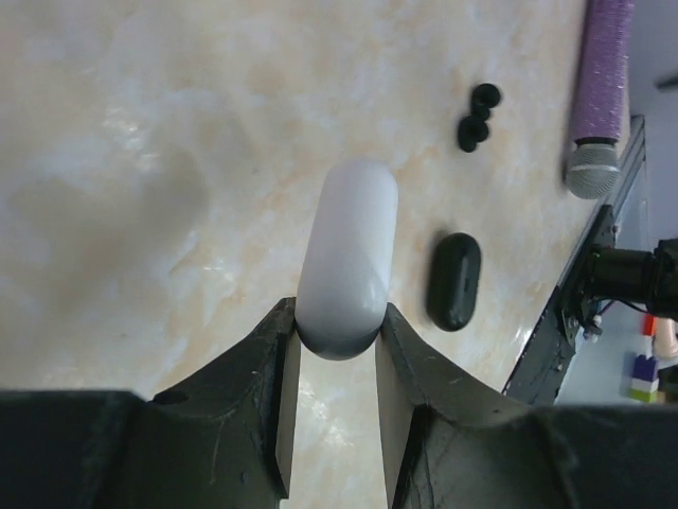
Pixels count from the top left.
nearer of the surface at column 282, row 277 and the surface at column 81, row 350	The surface at column 81, row 350
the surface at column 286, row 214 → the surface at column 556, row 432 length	19.1 cm
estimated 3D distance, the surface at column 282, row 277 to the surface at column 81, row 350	9.1 cm
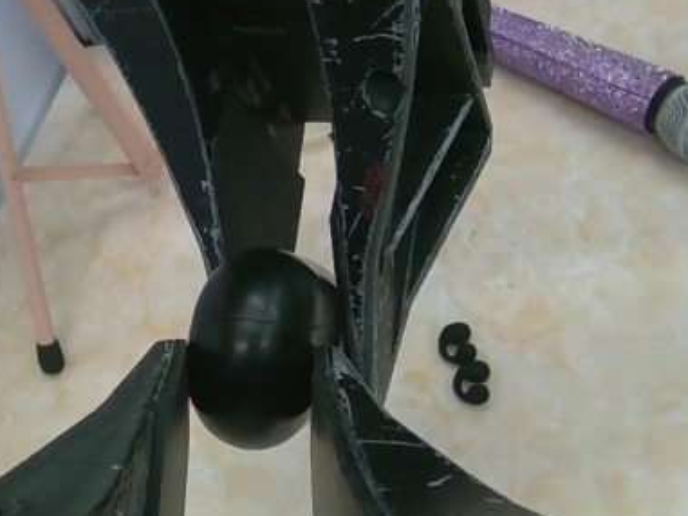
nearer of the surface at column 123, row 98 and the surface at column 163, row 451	The surface at column 163, row 451
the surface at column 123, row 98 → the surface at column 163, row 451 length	74.6 cm
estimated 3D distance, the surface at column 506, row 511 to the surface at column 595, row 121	54.6 cm
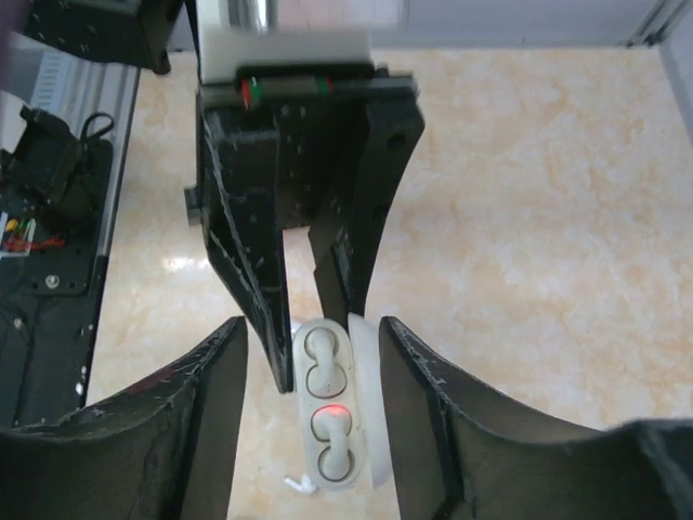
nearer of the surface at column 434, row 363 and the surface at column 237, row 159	The surface at column 434, row 363
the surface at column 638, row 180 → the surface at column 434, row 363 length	59.0 cm
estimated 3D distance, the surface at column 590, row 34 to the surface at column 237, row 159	73.1 cm
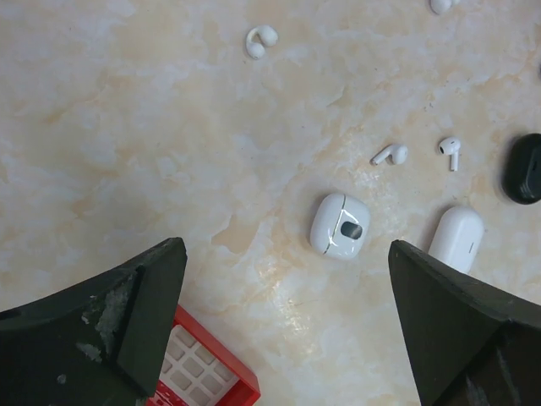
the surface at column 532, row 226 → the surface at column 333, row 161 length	21.1 cm
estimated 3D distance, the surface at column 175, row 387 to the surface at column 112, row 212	15.1 cm
